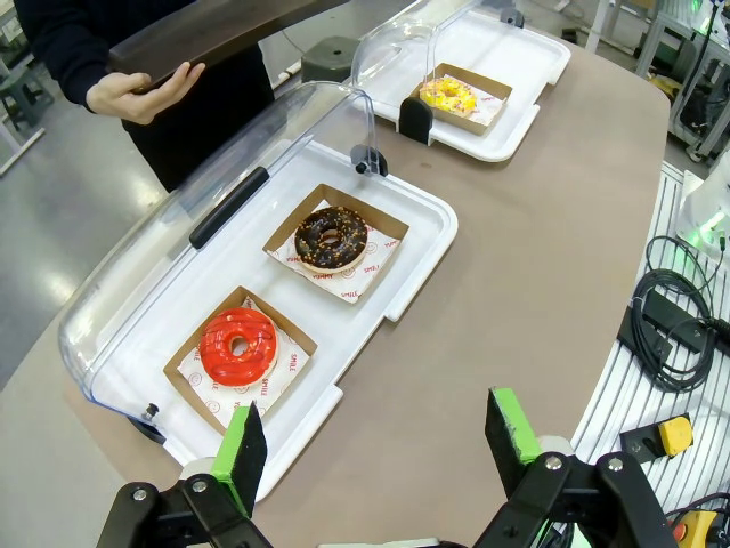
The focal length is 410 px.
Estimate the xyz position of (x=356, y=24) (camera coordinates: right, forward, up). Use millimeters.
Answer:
(-53, 2395, 1703)

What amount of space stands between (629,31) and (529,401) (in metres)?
3.462

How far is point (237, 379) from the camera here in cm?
43.8

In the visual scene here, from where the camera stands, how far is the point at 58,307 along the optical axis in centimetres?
156.7

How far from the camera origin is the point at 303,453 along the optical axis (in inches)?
16.83

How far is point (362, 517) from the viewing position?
0.394 m

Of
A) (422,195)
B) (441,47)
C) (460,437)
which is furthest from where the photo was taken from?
(441,47)

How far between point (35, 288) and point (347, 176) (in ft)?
6.403

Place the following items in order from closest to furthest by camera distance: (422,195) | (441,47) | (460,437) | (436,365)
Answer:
(460,437) → (436,365) → (422,195) → (441,47)

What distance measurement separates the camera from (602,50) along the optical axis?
2210 millimetres

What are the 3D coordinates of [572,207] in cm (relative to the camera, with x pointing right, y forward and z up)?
(31.3, 56.2, 10.9)

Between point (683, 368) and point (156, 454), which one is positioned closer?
point (156, 454)

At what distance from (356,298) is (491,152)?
1.008ft

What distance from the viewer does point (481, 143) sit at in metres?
0.602

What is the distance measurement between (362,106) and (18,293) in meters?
2.170

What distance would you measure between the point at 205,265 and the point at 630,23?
376.3 cm

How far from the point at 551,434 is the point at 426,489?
15.8 cm

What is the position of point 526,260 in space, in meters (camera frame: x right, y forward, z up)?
(0.217, 0.525, 0.025)

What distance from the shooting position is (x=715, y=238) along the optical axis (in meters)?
0.645

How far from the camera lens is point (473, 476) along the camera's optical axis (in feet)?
1.338

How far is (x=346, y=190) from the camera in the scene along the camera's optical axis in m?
0.574

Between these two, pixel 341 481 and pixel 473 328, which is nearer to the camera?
pixel 341 481

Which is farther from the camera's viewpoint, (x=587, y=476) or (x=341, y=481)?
(x=341, y=481)
